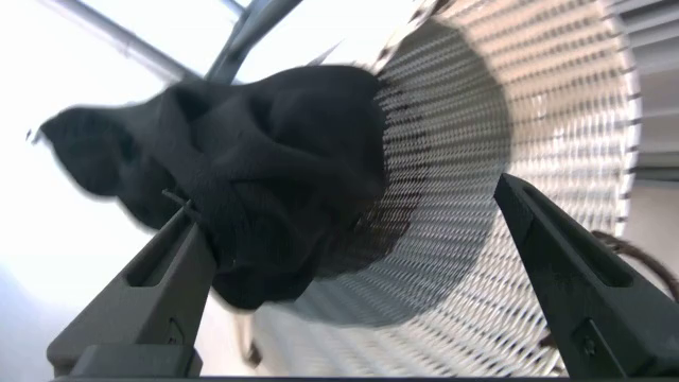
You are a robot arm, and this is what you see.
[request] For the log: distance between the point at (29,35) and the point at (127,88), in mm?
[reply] 112
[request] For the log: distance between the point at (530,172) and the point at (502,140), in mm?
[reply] 82
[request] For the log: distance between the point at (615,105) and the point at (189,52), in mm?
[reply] 579
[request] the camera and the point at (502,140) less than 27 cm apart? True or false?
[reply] False
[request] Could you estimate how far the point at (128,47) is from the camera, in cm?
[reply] 45.0
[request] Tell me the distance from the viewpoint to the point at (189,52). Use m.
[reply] 0.492
